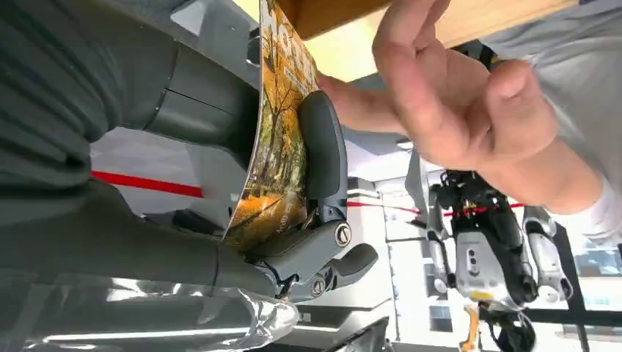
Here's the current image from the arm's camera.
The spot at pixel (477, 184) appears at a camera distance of 1.69 m.
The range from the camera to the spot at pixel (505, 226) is 1.62 m.
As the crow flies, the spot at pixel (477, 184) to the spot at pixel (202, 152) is 1.39 m.
